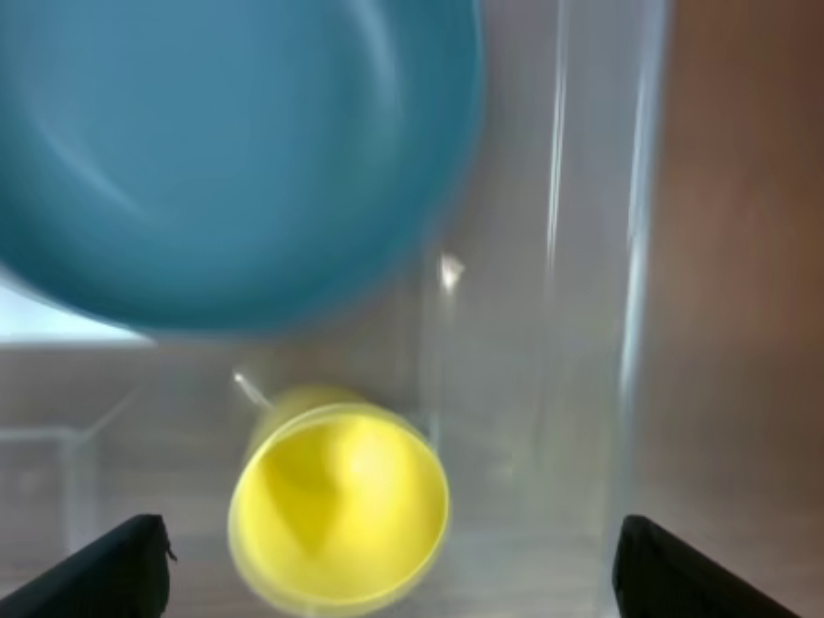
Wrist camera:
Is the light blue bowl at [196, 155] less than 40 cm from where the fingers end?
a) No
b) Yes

b

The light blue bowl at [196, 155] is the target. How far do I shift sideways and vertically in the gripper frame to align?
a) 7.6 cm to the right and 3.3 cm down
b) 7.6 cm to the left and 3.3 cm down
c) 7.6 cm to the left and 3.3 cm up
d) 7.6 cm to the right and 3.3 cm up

c

